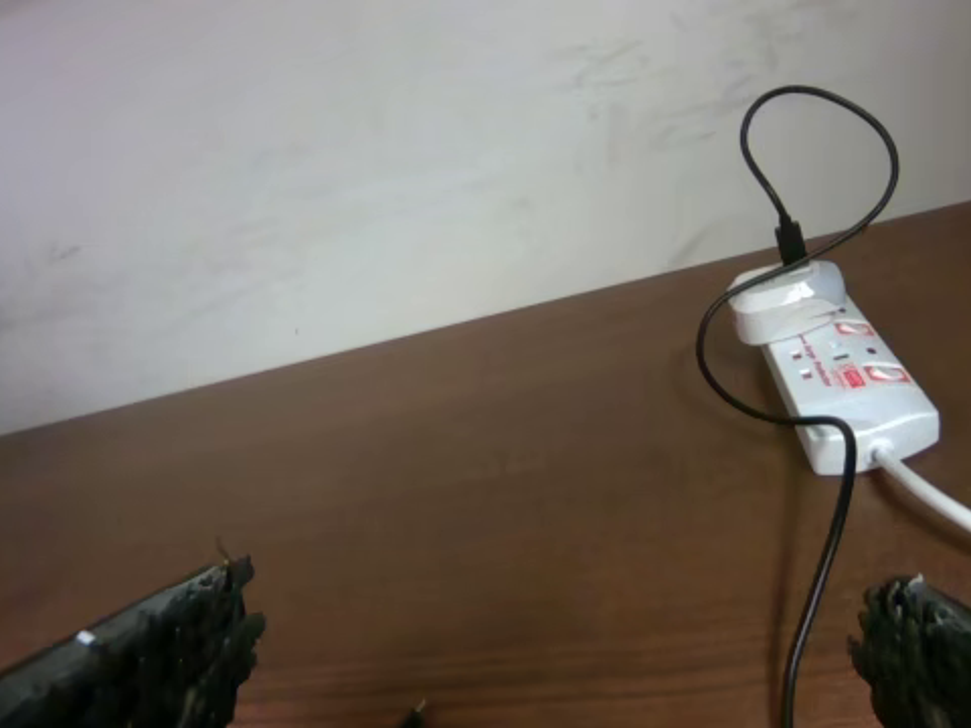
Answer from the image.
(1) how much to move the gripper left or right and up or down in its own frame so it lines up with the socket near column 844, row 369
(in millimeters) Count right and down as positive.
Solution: 156, 86
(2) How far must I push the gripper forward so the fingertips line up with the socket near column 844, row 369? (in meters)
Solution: 0.265
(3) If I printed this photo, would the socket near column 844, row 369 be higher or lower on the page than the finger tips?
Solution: higher
